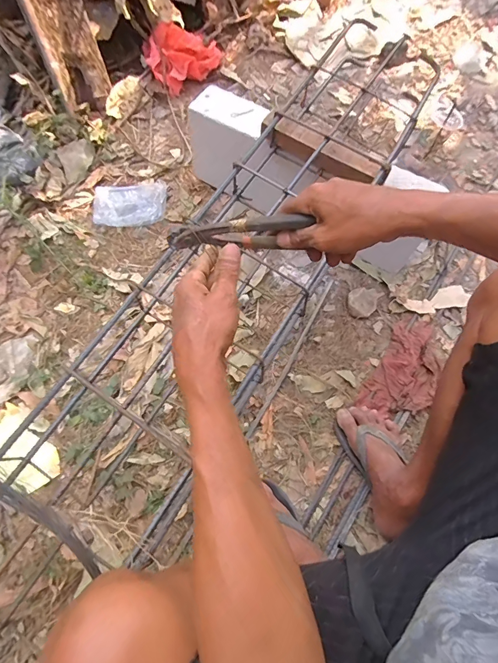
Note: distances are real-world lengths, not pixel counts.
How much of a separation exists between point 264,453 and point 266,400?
106 millimetres

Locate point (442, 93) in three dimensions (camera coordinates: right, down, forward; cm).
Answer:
(60.3, -74.2, 113.4)

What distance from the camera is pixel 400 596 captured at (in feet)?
1.306

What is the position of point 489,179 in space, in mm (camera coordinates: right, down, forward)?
(666, -420, 1007)

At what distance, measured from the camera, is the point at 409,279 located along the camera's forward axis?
876mm

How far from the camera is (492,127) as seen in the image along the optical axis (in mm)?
1098

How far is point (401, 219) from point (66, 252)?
79.1cm

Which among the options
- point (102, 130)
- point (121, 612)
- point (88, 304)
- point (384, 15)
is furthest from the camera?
point (384, 15)

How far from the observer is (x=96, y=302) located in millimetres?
855

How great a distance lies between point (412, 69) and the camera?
1.146m

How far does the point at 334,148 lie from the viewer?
0.705 meters

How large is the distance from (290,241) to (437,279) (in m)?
0.621

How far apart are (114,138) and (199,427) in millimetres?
990

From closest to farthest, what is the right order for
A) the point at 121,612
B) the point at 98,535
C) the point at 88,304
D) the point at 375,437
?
1. the point at 121,612
2. the point at 98,535
3. the point at 375,437
4. the point at 88,304

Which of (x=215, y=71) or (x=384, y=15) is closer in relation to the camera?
(x=215, y=71)

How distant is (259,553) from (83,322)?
70.6cm

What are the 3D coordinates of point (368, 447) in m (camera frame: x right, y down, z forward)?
(0.218, 0.212, 0.666)

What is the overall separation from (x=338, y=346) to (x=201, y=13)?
1.056 m

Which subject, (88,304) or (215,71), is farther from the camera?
(215,71)

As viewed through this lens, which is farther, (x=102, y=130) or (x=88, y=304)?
(x=102, y=130)

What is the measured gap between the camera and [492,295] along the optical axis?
48.2cm

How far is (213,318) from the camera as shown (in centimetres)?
33.4

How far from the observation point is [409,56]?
1.178 metres
